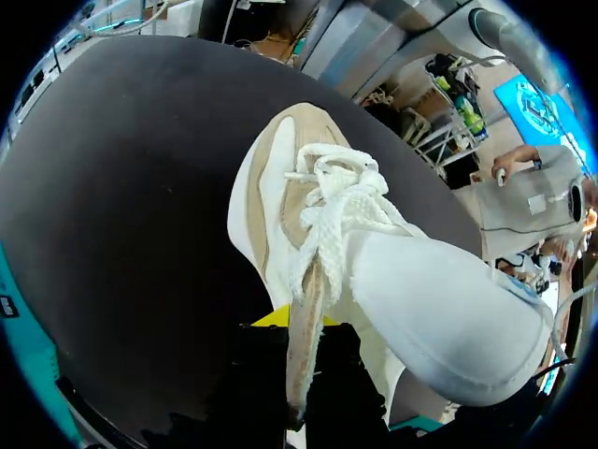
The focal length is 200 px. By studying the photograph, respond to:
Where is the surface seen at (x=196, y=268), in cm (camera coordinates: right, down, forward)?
(-10.8, 4.3, 19.2)

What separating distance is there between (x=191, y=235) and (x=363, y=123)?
1.210 feet

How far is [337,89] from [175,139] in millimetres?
619

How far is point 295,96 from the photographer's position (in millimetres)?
297

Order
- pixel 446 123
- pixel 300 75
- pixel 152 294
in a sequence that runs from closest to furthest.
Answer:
pixel 152 294 → pixel 300 75 → pixel 446 123

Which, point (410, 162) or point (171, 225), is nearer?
point (171, 225)

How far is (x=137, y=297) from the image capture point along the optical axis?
6.18 inches

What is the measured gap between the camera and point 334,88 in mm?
570

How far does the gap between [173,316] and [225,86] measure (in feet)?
1.127

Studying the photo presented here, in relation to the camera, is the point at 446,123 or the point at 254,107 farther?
the point at 446,123

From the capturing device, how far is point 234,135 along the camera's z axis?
0.787ft

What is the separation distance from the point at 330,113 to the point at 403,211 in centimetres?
22.6

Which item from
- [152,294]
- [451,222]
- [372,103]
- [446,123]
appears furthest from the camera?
[372,103]

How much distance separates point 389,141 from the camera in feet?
1.202

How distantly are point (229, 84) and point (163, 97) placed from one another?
11.4cm

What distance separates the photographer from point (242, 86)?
0.263m

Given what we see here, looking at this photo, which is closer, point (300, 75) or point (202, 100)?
point (202, 100)

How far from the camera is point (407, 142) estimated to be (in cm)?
157.0

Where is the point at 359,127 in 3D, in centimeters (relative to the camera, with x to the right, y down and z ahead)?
(12.2, -19.9, 33.7)

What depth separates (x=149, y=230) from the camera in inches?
7.03

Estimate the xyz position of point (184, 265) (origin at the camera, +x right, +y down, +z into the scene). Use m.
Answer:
(-0.122, 0.039, 0.187)

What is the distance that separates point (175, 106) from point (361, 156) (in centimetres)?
28.5

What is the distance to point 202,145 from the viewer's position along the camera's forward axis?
22.1 cm
